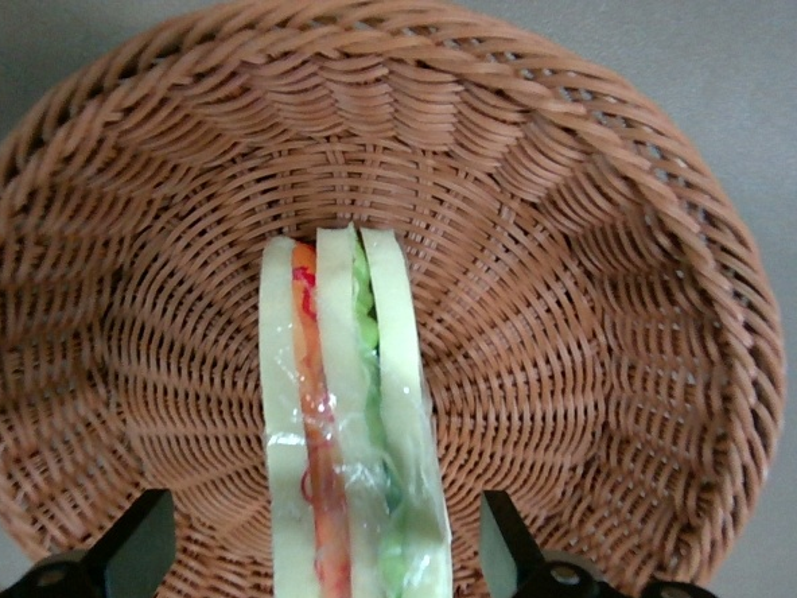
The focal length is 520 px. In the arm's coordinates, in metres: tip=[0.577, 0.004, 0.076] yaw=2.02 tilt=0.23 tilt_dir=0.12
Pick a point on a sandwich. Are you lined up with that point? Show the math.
Sandwich: pixel (345, 457)
Spot straight below the gripper: (331, 497)
Gap right in the picture ~ 0.006 m
Gap up in the picture ~ 0.019 m
Picture right, in the arm's axes = (cos(yaw), sin(yaw)) = (cos(2.02), sin(2.02)) = (-0.434, 0.901)
Picture up, in the arm's axes = (-sin(yaw), cos(yaw)) = (-0.901, -0.434)
Move = gap right * picture right + gap up * picture up = 0.006 * (-0.434, 0.901) + 0.019 * (-0.901, -0.434) = (-0.020, -0.003) m
Target = tip + move = (0.577, 0.004) + (-0.020, -0.003) = (0.557, 0.001) m
Distance to move = sqrt((-0.020)**2 + (-0.003)**2) = 0.02022 m
Lined up (within 0.02 m)? 0.02022 >= 0.02, so no
